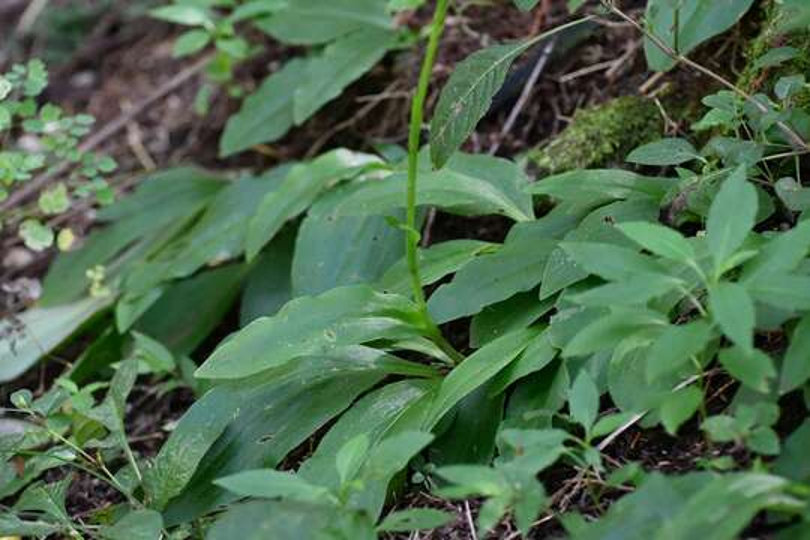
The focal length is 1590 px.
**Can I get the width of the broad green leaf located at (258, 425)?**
About 5.8 centimetres.

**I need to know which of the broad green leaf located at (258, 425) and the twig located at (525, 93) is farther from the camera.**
The twig.

